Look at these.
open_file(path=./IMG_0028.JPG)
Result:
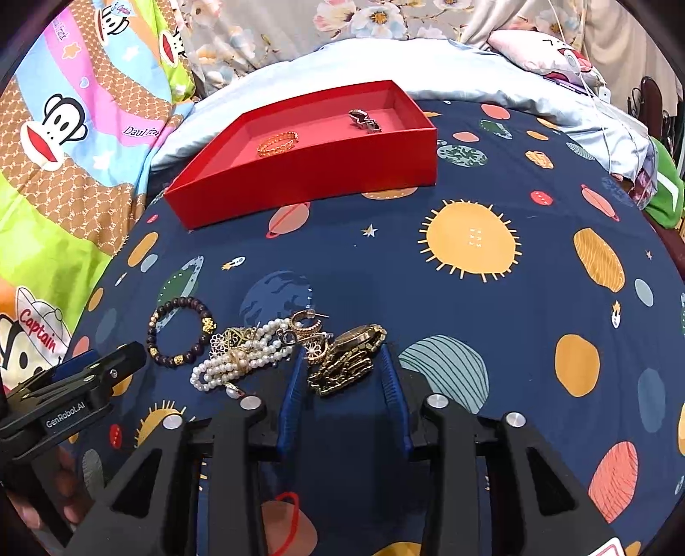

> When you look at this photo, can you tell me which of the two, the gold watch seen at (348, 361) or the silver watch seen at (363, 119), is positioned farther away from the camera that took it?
silver watch
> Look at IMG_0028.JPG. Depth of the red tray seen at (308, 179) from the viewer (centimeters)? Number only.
19.5
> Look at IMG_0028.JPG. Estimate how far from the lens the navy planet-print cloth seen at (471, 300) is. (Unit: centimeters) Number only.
13.5
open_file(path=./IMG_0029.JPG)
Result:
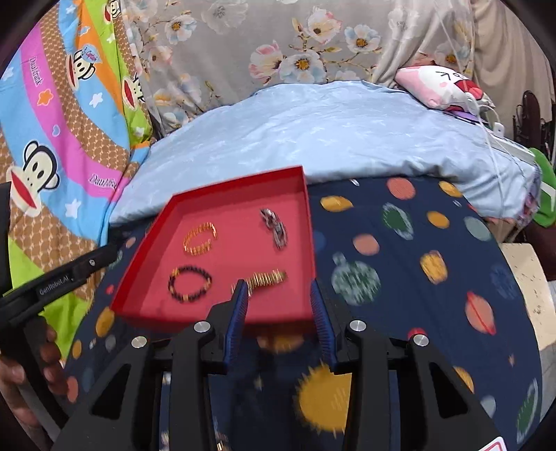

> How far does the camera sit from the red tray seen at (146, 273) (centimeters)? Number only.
27.0
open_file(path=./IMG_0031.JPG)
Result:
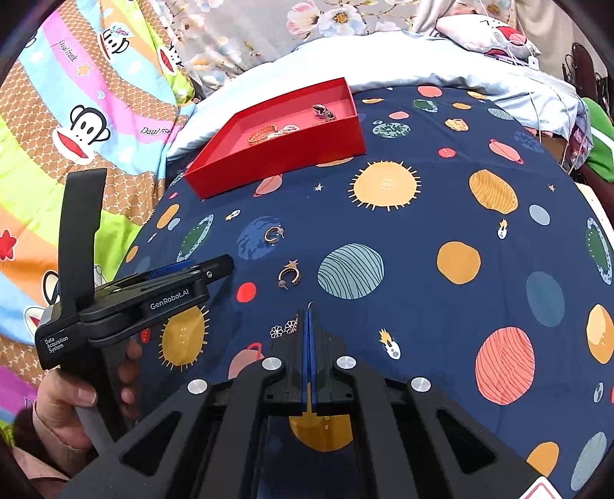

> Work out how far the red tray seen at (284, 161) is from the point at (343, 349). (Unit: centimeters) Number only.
23.8
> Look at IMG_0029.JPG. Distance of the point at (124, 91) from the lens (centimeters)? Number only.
62.3
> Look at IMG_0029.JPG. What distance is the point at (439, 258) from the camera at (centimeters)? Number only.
20.2
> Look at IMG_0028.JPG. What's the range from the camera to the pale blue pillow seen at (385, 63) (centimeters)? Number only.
50.1
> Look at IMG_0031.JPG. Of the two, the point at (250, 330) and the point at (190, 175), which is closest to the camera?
point at (250, 330)
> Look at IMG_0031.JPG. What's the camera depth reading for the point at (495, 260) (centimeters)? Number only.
13.4
